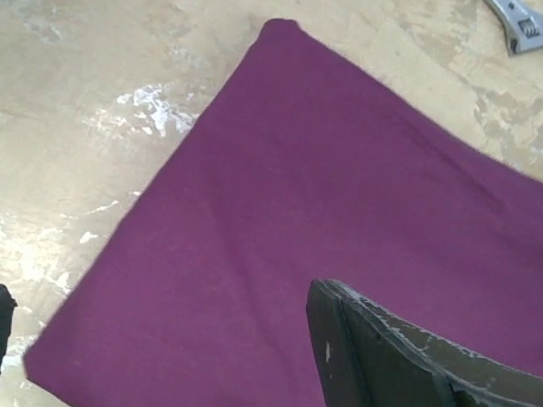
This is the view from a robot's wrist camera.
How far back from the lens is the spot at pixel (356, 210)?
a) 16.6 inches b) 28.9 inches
a
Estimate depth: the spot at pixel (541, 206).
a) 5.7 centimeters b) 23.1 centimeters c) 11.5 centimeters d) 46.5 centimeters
d
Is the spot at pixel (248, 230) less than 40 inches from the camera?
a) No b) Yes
b
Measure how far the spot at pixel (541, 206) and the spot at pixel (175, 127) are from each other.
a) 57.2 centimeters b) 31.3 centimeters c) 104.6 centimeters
b
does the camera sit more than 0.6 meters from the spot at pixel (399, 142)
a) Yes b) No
b
